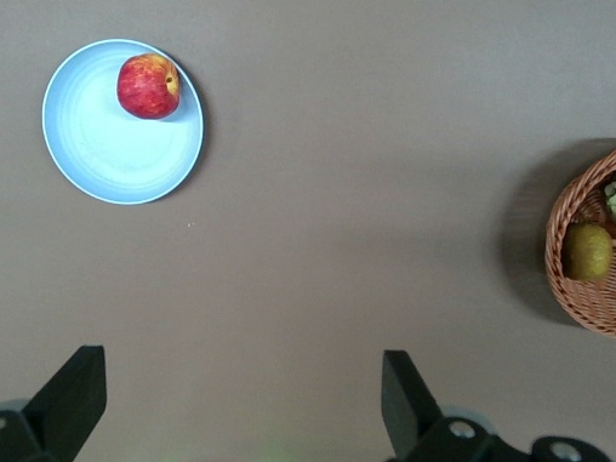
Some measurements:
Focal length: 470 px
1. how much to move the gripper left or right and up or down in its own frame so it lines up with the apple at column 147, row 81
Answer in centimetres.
left 13 centimetres and up 16 centimetres
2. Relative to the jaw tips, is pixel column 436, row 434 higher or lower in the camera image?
lower
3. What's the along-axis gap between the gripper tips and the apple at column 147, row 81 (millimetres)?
359 millimetres
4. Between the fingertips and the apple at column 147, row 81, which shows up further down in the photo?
the fingertips
